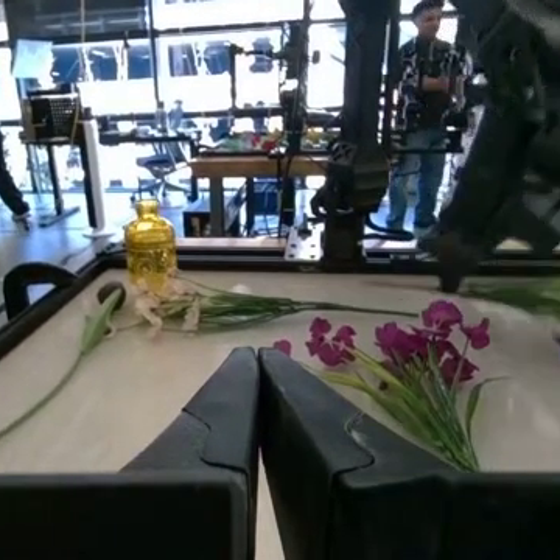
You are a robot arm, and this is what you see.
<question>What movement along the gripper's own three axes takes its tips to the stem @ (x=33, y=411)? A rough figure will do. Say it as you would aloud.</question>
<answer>Left sixteen centimetres, down nineteen centimetres and forward twenty-seven centimetres</answer>
